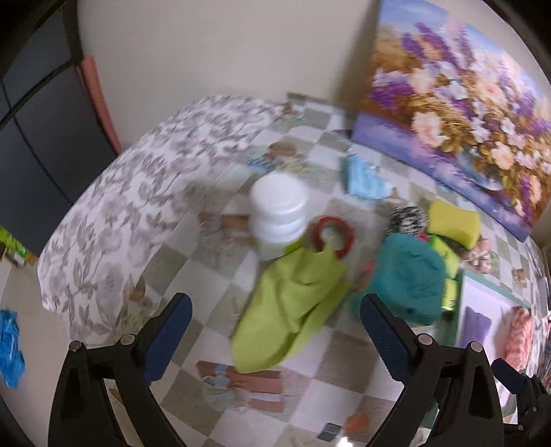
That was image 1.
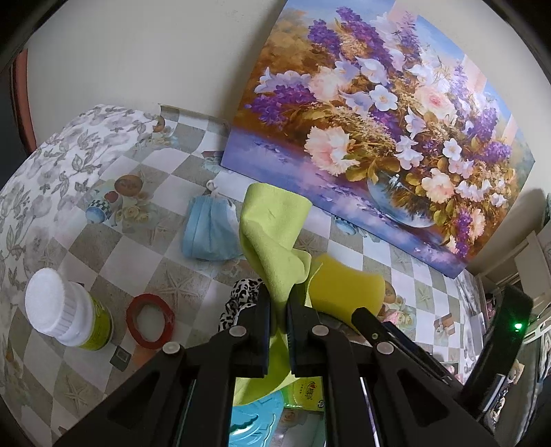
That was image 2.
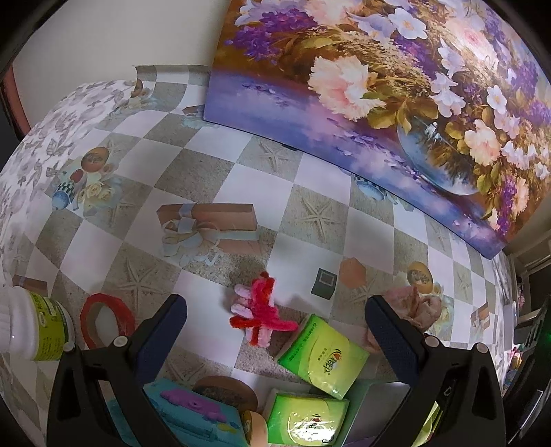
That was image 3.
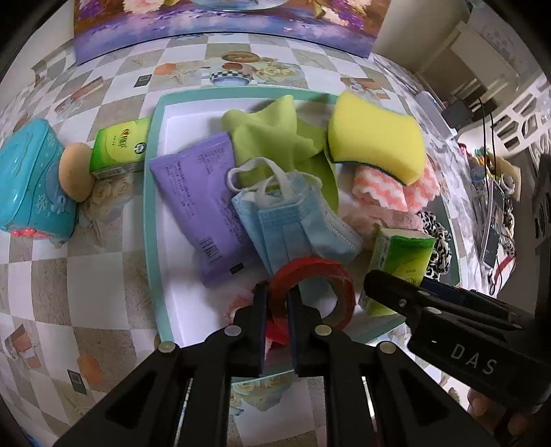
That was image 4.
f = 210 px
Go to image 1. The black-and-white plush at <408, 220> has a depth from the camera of 23.9 centimetres.
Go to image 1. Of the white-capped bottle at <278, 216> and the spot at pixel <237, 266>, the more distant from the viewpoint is the spot at pixel <237, 266>.
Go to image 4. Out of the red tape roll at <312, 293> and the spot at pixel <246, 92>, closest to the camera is the red tape roll at <312, 293>.
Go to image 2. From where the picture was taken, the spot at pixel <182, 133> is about 34.3 centimetres away.
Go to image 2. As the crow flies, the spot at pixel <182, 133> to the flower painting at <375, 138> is 33.9 centimetres.
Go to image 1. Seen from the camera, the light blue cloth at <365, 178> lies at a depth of 30.9 centimetres.
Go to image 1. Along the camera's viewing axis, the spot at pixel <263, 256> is 24.4 centimetres out.
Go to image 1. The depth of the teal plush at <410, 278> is 15.6 centimetres.
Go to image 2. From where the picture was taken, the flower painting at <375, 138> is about 26.3 centimetres away.
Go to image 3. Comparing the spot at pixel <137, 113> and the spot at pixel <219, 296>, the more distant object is the spot at pixel <137, 113>.
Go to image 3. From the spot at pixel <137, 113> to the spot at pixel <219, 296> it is 29.4 centimetres.
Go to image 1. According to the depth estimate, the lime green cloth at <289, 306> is 21.5 centimetres from the camera.
